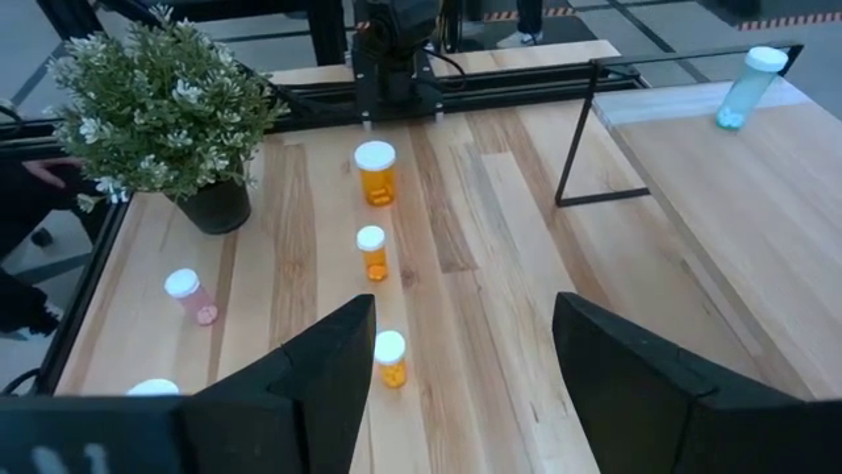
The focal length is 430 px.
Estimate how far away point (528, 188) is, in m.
0.54
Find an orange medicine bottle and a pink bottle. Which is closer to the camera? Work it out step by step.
Orange medicine bottle: pixel (375, 152), depth ≈ 48.4 cm
Pink bottle: pixel (182, 285), depth ≈ 37.6 cm
Compare the depths: 37.6 < 48.4
Closer: pink bottle
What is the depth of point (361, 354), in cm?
8.8
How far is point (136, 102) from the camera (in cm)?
35.1
